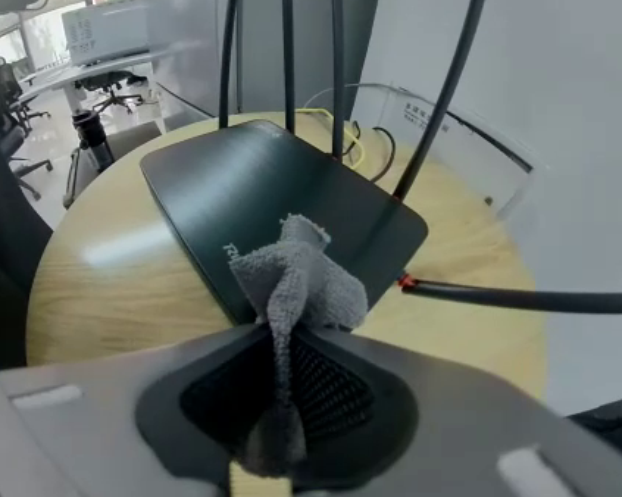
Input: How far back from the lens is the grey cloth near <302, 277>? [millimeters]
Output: Its depth is about 112 millimeters.
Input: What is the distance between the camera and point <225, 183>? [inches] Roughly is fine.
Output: Estimated at 7 inches.
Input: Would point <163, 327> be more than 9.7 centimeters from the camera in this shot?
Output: yes
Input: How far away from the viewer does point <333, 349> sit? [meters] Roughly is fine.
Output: Estimated at 0.09 meters.
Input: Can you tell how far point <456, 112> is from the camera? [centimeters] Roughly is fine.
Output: It's roughly 33 centimeters from the lens.
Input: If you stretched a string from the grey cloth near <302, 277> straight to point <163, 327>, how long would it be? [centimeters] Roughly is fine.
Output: The distance is about 12 centimeters.
